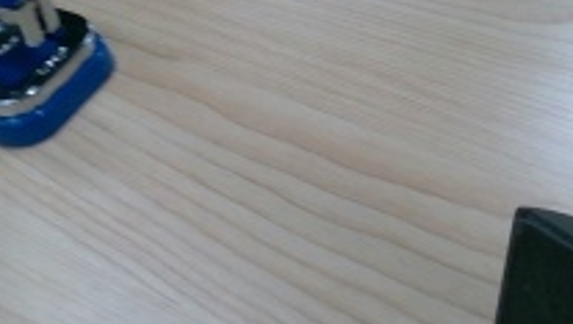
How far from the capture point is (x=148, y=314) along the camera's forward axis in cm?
15.4

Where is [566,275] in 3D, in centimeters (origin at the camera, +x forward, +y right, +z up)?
(8.7, 3.7, -1.6)

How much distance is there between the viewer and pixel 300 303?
15.9cm

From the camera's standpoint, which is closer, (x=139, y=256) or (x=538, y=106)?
(x=139, y=256)

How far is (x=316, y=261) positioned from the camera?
0.17 metres

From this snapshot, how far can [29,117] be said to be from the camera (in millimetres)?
191

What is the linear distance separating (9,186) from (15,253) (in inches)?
1.08

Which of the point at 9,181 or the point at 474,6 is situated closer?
the point at 9,181

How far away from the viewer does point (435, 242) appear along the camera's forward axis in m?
0.17

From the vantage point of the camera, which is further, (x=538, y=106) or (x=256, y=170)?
(x=538, y=106)

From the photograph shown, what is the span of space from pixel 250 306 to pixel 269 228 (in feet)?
0.09

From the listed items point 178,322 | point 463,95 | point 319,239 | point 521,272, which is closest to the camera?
point 521,272

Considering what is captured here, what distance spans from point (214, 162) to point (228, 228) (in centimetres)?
2.7

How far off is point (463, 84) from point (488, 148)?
0.101ft

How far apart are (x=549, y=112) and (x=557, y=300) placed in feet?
0.45

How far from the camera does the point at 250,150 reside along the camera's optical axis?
19.6 centimetres

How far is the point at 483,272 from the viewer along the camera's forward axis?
16.8cm

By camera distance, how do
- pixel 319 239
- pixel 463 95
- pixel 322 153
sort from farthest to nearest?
pixel 463 95, pixel 322 153, pixel 319 239

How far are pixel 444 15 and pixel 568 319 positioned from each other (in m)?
0.18

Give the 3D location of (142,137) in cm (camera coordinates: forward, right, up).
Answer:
(19.9, -4.9, 0.8)

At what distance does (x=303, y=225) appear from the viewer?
0.578 feet

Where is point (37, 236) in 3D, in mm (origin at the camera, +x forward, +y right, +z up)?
(170, -74, -22)

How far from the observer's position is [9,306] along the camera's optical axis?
6.04 inches
